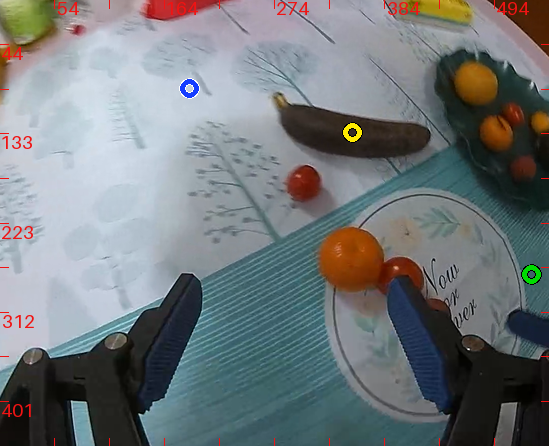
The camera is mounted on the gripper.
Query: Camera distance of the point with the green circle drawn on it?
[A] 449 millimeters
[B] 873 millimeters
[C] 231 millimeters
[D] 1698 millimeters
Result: C
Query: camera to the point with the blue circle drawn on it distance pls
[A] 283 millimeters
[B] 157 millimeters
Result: A
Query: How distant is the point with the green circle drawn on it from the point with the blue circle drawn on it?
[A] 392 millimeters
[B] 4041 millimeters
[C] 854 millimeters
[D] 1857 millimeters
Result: A
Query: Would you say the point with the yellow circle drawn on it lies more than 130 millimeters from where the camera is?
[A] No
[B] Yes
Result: B
